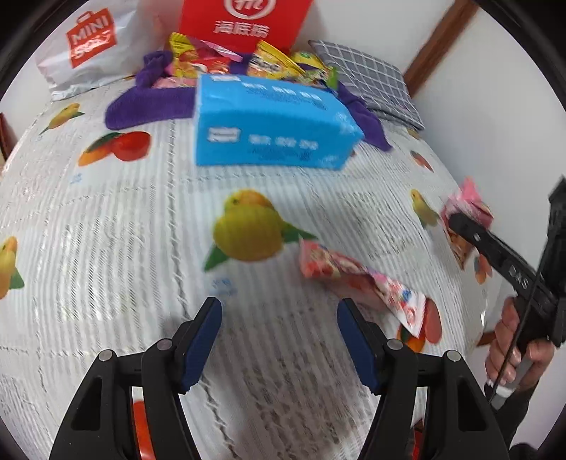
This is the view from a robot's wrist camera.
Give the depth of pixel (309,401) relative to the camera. 11.0 cm
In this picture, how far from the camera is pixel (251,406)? 10.1 cm
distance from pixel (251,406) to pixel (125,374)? 7.6 cm
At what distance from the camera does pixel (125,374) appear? 5.7 cm
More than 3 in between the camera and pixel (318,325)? Yes
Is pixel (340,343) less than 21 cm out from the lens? Yes
